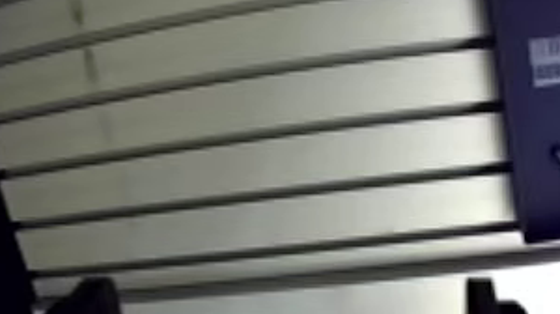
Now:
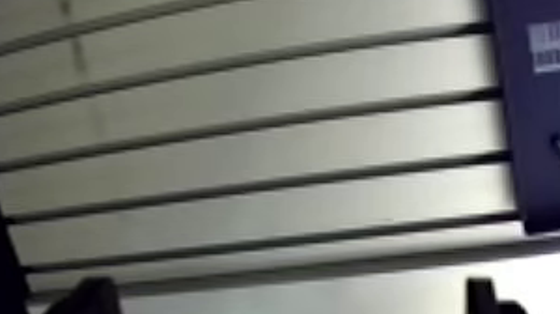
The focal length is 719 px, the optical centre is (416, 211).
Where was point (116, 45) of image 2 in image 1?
[127, 55]
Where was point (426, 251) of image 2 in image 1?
[428, 259]
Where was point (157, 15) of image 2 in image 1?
[168, 26]
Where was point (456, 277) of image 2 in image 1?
[457, 283]
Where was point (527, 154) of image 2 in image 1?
[527, 164]
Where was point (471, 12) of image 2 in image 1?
[473, 26]
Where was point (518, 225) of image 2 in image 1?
[517, 235]
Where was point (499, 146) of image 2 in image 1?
[499, 158]
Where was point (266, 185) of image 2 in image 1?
[271, 194]
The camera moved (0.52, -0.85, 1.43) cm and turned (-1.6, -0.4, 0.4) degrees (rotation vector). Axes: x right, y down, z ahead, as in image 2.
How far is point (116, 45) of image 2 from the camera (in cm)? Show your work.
Same point in image 1: (127, 55)
Lens distortion: too large to triangulate
Depth ≈ 50.8 cm
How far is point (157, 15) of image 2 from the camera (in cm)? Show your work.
Same point in image 1: (168, 26)
Lens distortion: too large to triangulate
Depth ≈ 50.6 cm
